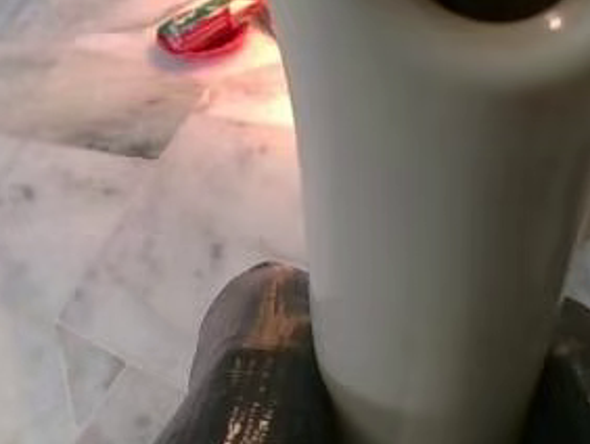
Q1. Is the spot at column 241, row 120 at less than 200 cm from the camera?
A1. Yes.

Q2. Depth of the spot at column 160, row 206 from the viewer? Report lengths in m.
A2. 1.232

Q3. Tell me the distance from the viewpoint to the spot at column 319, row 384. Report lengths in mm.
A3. 74

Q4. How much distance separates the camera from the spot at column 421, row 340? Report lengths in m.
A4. 0.065

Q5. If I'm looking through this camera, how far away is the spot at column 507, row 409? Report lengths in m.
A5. 0.072

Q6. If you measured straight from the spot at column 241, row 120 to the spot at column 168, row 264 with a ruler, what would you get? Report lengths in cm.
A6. 31.2

